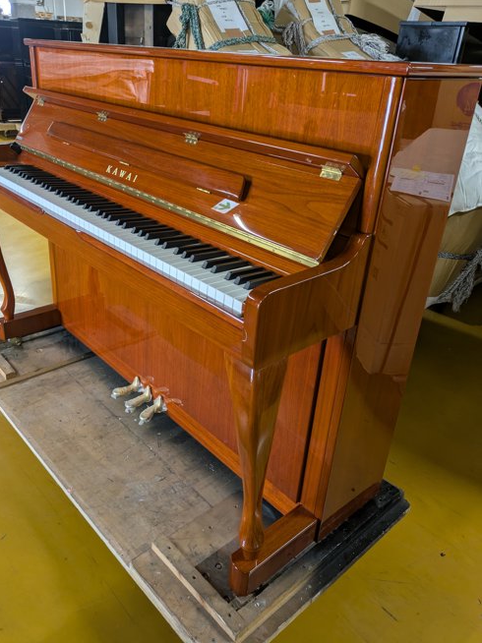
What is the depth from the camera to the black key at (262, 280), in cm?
95.5
